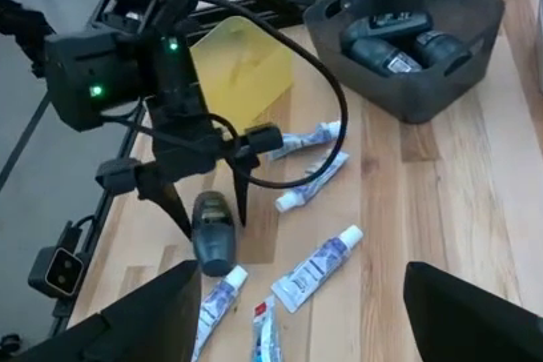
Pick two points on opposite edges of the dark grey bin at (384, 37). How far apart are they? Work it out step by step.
Physical size ≈ 22.1 cm
Opposite edges: (307, 11), (485, 71)
Size in the image = √((485 − 307)² + (71 − 11)²) = 188 px
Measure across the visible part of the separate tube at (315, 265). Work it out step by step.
Physical size ≈ 10.1 cm
Opposite edges: (281, 300), (355, 226)
Size in the image = √((355 − 281)² + (300 − 226)²) = 105 px
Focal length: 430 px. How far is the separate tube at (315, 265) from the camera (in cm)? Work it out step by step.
Depth = focal length × physical size ÷ size in the image = 430 × 10.1 ÷ 105 = 41.4 cm
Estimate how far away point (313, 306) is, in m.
0.41
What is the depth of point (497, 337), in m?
0.07
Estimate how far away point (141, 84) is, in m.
0.38
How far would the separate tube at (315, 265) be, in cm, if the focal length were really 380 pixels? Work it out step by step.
Depth = focal length × physical size ÷ size in the image = 380 × 10.1 ÷ 105 = 36.6 cm
